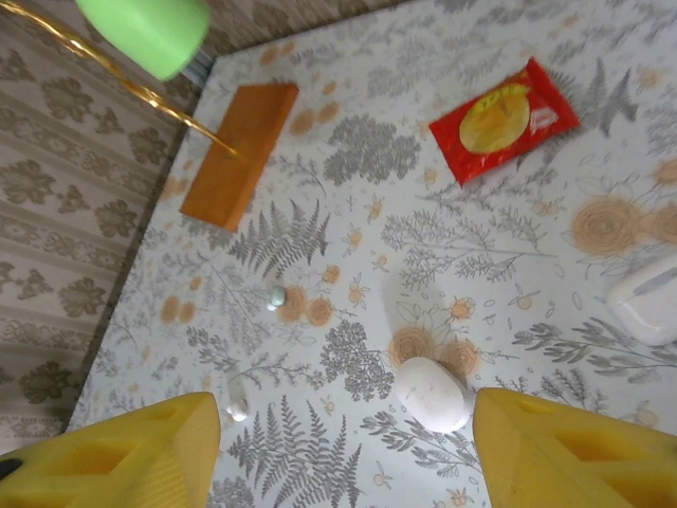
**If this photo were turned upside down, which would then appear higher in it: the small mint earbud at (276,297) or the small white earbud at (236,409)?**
the small white earbud

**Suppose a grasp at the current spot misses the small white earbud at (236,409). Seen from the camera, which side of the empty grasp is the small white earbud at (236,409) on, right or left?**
left

